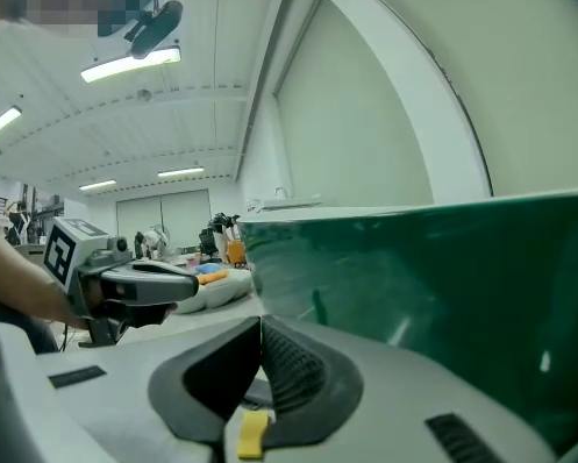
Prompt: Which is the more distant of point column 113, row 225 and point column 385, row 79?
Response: point column 113, row 225

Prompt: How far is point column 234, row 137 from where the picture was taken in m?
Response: 3.33

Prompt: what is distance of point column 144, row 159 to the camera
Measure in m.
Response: 3.01

